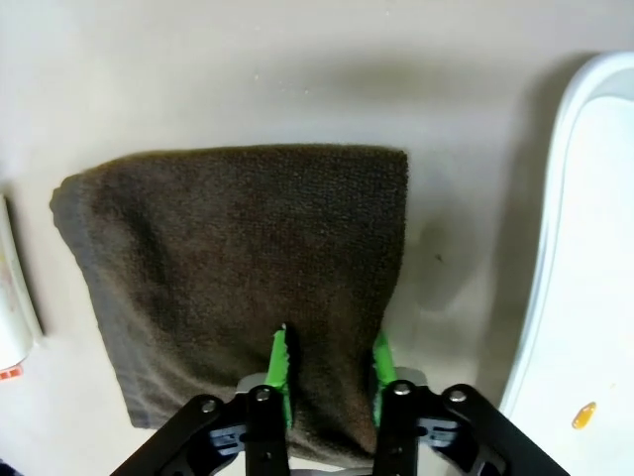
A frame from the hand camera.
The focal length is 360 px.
Point (553, 356) sits 0.143 m from the camera.
The estimated depth of point (19, 268) from the camera is 0.184 m.
Going straight from point (19, 268) to point (114, 273) covers 0.114 m.
Point (86, 195) appears at a camera distance of 0.136 m.
Going straight from point (553, 356) to point (78, 113) covers 0.265 m.
The direct distance between point (287, 113) and point (86, 195) works out to 0.095 m.
Seen from the camera, point (78, 113) lies at a depth of 0.149 m.
The distance between the lens and point (109, 162) is 0.146 m.
